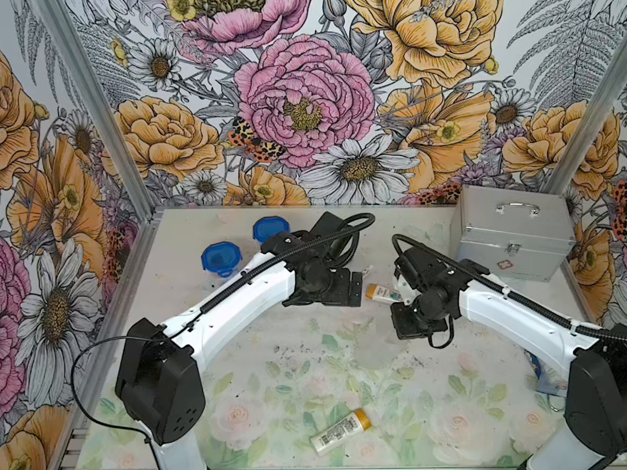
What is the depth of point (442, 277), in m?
0.64
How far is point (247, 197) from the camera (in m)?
1.25
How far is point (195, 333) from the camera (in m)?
0.48
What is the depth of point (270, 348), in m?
0.95
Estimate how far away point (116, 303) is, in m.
1.08
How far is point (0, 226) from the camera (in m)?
0.72
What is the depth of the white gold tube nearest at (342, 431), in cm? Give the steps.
Actual span ≈ 12.3 cm
Endpoints: (314, 447), (369, 415)
Span in the image = √((369 - 314)² + (447 - 415)²) = 64 px
Focal length ≈ 420 px
Distance = focal length · actual span / span in the image = 420 · 12.3 / 64 = 80.7 cm
